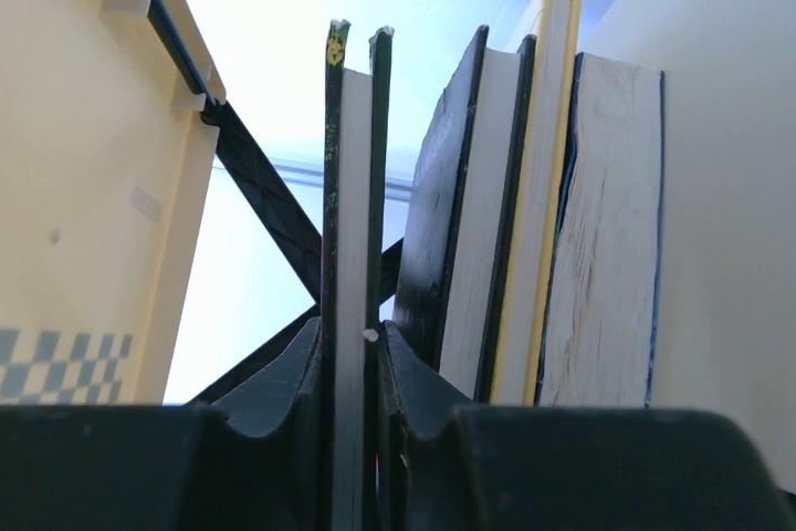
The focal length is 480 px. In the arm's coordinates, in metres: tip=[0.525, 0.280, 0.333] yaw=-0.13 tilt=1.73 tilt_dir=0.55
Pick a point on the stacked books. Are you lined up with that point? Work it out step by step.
Stacked books: at (456, 243)
Spot straight below the gripper: (350, 329)
Error right in the image ≈ 0.031 m
Error up in the image ≈ -0.009 m, after correcting for the viewing angle (in raw pixels, the point is above the landing spot)
Image right, in the arm's axes = (cos(yaw), sin(yaw)) = (cos(-0.13), sin(-0.13)) = (0.992, -0.130)
Image up, in the arm's axes = (-sin(yaw), cos(yaw)) = (0.130, 0.992)
Move = error right × image right + error up × image up = 0.031 × (0.992, -0.130) + (-0.009) × (0.130, 0.992) = (0.030, -0.013) m
New position = tip + move = (0.525, 0.280) + (0.030, -0.013) = (0.555, 0.267) m
Distance to move = √(0.030² + (-0.013)²) = 0.033 m
Lined up (within 0.02 m)? 0.033 ≥ 0.02, so no
